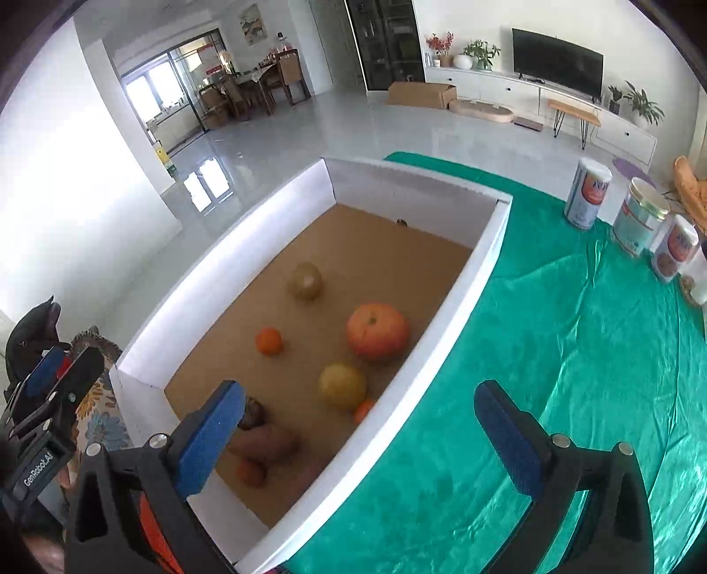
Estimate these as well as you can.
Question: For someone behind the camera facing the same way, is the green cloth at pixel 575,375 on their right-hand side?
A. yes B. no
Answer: A

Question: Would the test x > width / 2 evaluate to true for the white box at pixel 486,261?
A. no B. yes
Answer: B

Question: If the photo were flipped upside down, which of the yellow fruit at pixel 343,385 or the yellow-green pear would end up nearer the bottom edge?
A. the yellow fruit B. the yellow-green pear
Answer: B

